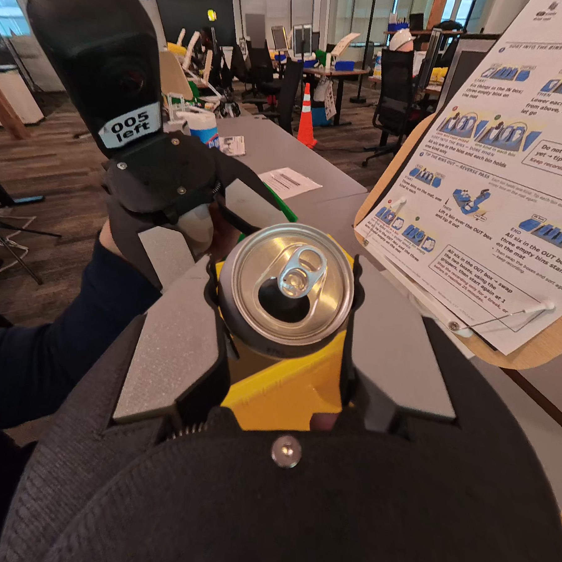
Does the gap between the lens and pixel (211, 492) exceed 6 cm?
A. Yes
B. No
B
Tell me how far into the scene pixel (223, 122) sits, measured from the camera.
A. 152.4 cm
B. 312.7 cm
A
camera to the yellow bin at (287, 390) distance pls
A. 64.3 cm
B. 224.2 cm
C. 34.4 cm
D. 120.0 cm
C
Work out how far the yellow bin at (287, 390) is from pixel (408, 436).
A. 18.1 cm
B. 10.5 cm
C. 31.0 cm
C
